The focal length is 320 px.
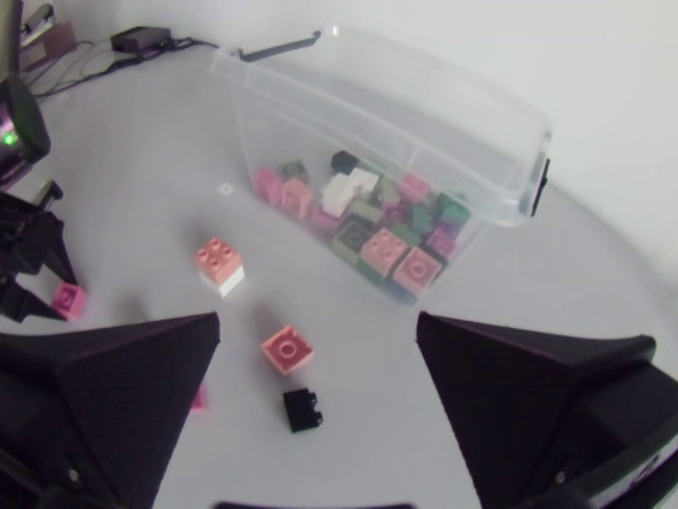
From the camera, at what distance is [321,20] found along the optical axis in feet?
1.723

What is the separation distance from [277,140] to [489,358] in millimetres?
249

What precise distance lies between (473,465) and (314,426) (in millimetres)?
166

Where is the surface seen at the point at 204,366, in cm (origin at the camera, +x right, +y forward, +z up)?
(-4.2, 9.1, -3.6)

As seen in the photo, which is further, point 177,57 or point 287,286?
point 177,57

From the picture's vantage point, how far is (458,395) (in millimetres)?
77

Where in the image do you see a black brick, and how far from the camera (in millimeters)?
(301, 410), 213 millimeters

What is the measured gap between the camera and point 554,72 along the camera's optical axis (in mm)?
368

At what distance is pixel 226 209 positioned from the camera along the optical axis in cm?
35.5

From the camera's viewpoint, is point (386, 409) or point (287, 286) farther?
point (287, 286)

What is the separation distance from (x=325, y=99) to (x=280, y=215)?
0.624 ft

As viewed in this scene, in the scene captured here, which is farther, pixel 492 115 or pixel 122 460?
pixel 492 115

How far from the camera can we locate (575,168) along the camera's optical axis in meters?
0.448

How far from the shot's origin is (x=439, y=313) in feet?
1.016

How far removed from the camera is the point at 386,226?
0.248m

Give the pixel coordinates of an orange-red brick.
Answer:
(288, 351)

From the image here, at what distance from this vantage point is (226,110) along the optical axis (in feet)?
1.600

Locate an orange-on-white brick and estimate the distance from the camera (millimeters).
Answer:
(219, 265), 264 millimeters

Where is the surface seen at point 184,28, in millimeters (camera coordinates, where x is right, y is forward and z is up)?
(-462, 713, 681)

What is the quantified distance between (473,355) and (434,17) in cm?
56.3
